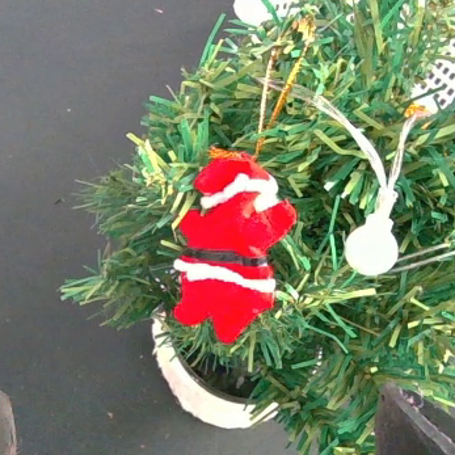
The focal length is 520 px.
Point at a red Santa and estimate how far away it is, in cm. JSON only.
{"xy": [223, 266], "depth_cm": 15.5}
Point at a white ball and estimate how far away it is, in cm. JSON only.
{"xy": [371, 248], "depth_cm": 15.1}
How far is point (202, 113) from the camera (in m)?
0.18
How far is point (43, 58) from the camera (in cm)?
57.1
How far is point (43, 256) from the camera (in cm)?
41.8
